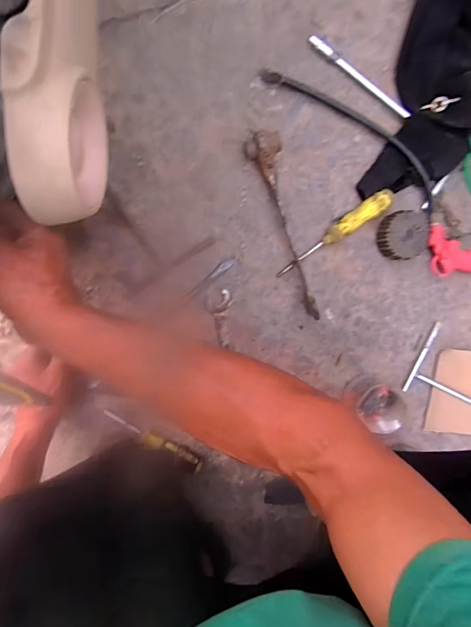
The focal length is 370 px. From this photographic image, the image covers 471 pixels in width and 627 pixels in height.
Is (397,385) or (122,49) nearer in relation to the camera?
(122,49)

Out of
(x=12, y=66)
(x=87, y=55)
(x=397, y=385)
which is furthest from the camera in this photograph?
(x=397, y=385)

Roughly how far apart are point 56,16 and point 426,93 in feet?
1.683

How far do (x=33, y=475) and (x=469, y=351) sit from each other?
678 millimetres

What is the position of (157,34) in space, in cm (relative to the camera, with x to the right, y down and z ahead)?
(-11.0, -39.5, 52.3)

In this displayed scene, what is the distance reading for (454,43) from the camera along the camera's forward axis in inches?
21.11

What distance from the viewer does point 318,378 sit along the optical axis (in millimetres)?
599

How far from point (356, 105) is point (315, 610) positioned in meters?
0.611

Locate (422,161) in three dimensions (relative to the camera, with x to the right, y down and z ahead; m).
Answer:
(0.279, -0.227, 0.553)

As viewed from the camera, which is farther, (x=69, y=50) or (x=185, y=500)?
(x=185, y=500)

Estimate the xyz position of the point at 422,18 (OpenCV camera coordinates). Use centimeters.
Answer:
(26.5, -41.9, 52.4)

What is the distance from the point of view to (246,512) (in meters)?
0.614

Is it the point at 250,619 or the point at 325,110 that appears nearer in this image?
the point at 250,619

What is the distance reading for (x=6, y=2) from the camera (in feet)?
0.768

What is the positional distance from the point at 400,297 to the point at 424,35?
376mm

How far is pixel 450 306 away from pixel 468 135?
25.8 centimetres

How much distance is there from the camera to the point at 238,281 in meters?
0.563

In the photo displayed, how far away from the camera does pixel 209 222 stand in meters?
0.553

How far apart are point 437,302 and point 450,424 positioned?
20.4 centimetres

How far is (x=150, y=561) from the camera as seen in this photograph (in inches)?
21.15

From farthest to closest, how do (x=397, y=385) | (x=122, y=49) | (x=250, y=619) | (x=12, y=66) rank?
(x=397, y=385) > (x=122, y=49) > (x=250, y=619) > (x=12, y=66)

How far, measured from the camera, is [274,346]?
0.581 m

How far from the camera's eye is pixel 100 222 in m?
0.542
